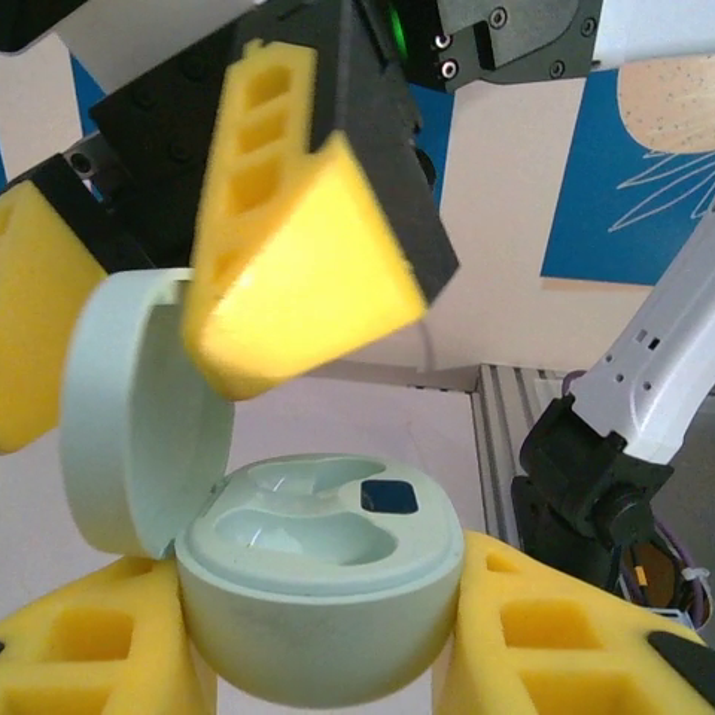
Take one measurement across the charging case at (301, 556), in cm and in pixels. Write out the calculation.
Physical span ≈ 5.8 cm
Edge pixels: (67, 356), (428, 664)
Span in pixels = √((428 - 67)² + (664 - 356)²) = 475 px
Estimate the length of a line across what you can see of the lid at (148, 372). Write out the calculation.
Physical span ≈ 3.7 cm
Edge pixels: (139, 554), (154, 270)
Span in pixels = √((154 - 139)² + (554 - 270)²) = 284 px
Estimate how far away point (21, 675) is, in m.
0.057
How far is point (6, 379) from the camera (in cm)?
11.8
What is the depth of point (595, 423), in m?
0.386
